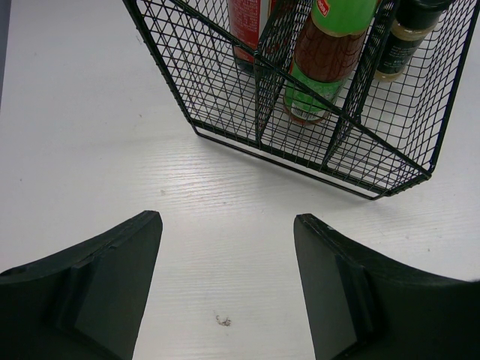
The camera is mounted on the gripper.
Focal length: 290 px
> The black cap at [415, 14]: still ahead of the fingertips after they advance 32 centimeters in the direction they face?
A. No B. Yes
A
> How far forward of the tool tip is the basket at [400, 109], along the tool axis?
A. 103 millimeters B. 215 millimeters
B
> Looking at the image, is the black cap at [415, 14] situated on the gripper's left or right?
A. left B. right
B
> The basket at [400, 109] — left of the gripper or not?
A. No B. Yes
A
